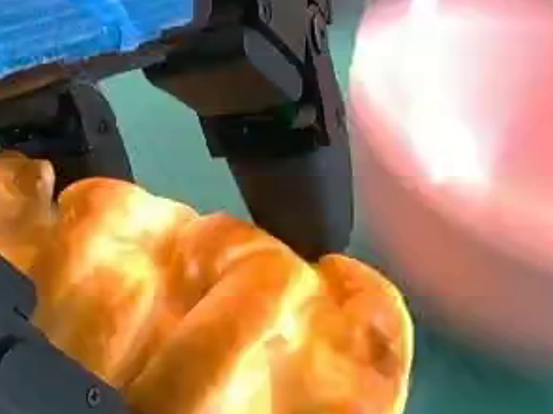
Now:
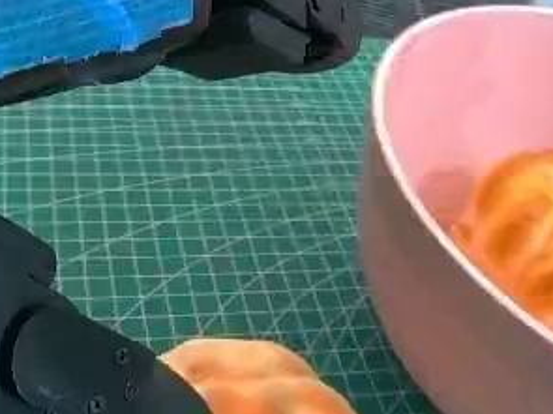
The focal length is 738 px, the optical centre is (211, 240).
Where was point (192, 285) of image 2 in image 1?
hidden
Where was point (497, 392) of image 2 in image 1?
[468, 302]
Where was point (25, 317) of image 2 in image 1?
on the gripper
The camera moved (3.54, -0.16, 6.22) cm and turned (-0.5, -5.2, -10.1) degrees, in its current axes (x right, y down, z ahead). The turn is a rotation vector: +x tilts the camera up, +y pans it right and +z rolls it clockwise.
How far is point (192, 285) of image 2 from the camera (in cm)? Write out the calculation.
Same point in image 1: hidden, so can't triangulate
Estimated depth ≈ 28.2 cm
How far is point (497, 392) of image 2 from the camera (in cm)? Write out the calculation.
Same point in image 1: (468, 302)
Lens distortion: small
Without the rotation = (468, 302) rotated by (0.5, 5.2, 10.1) degrees = (530, 349)
Parallax in y = 349 − 392 = -43 px
Pixels from centre = 349 − 240 = 109 px
Depth = (focal length × move down − pixels from centre × move ahead) / parallax = (738 × (-0.16) − 109 × 6.22) / (-43) = (-118.08 − 677.98) / (-43) = -796.06 / (-43) = 18.5 cm
